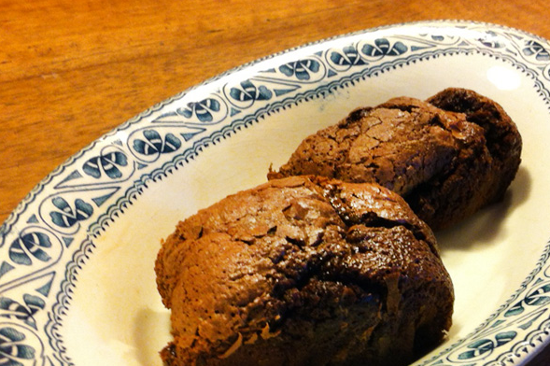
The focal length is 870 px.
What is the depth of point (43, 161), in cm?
38.3
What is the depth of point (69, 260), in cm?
28.6
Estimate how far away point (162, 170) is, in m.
0.329
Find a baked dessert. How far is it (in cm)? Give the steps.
Location: (301, 291)
Edges: (172, 314), (441, 266)
Apparent span = √((441 − 172)² + (314 − 266)²) = 273 px
Actual span ≈ 8.5 cm
Depth = focal length × actual span / apparent span = 870 × 8.5 / 273 = 27.1 cm
